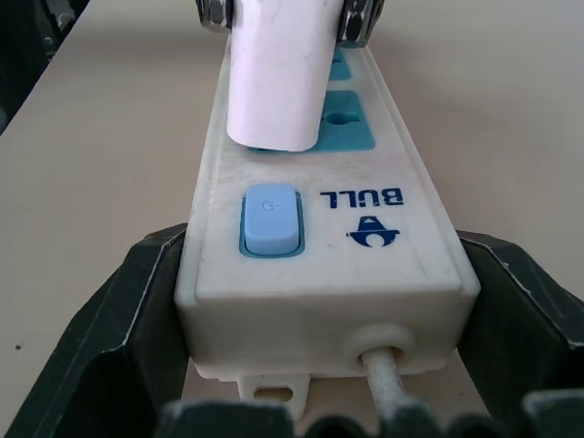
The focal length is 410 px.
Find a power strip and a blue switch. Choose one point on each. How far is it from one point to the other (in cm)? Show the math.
Power strip: pixel (374, 272), depth ≈ 7.4 cm
Blue switch: pixel (271, 220), depth ≈ 8.1 cm
Offset across the image ≈ 2.1 cm
Depth offset = 8.1 - 7.4 = 0.7 cm
Distance = √(offset across the image² + depth offset²) = √(2.1² + 0.7²) = 2.2 cm
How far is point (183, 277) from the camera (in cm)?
7.4
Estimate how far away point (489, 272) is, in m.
0.073
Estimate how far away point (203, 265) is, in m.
0.076
